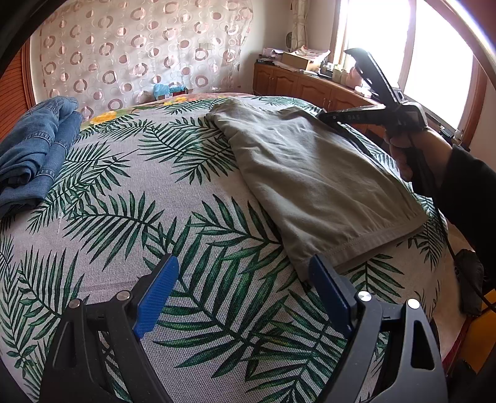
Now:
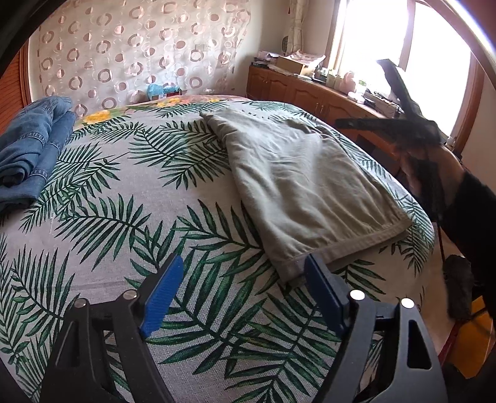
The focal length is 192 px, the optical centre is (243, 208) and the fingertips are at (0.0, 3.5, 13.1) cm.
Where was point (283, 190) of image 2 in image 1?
[297, 185]
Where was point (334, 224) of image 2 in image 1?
[354, 219]
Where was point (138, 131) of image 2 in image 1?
[147, 128]
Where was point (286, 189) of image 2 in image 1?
[301, 184]
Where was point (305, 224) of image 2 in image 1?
[323, 219]
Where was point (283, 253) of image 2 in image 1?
[302, 251]
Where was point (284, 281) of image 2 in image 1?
[303, 279]
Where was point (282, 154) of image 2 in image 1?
[293, 149]
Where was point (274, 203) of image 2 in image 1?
[290, 199]
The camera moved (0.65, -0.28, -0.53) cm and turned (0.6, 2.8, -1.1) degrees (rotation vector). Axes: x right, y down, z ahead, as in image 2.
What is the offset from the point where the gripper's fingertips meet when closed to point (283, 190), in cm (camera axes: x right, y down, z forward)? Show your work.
In image 1: (297, 185)
Lens distortion: small
Without the rotation = (297, 185) rotated by (-0.6, -2.8, 1.1) degrees = (287, 188)
Shift in x = 287 − 283 = 4 px, too small to triangulate
Depth ≈ 17.5 cm
Right of the camera = (x − centre x) × depth / focal length = (283 − 243) × 17.5 / 192 = 3.6 cm
Down from the camera = (y − centre y) × depth / focal length = (190 − 208) × 17.5 / 192 = -1.6 cm
Offset = (right, down, depth) − fingertips = (3.6, -1.6, 17.5) − (0.0, 3.5, 13.1) = (3.6, -5.1, 4.4) cm
Between the fingers? no
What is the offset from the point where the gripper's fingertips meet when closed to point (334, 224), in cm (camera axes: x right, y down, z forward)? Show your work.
In image 1: (354, 219)
Lens distortion: too large to triangulate
Depth ≈ 15.5 cm
Right of the camera ≈ 8.1 cm
Down from the camera ≈ 1.4 cm
Offset = (right, down, depth) − fingertips = (8.1, 1.4, 15.5) − (0.0, 3.5, 13.1) = (8.1, -2.1, 2.4) cm
Between the fingers? no
